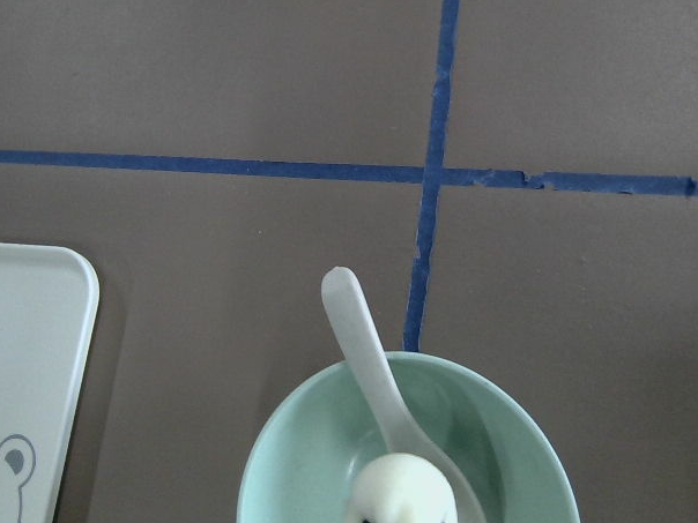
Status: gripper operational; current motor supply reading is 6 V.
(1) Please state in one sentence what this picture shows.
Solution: The picture shows a pale green bowl holding a white spoon and a rounded white object, on a grey-brown surface marked with blue tape.
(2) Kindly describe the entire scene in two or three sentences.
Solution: A pale green bowl containing a white spoon and a rounded white object rests on a grey-brown surface. Strips of blue tape cross on the surface beyond the bowl. At the left edge, part of a flat white item with a rounded corner and a grey line drawing is visible.
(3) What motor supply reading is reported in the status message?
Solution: The reported motor supply reading is 6 V.
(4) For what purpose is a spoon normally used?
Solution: Eating, stirring or serving food
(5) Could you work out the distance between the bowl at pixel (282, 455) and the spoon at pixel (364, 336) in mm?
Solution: 69 mm.
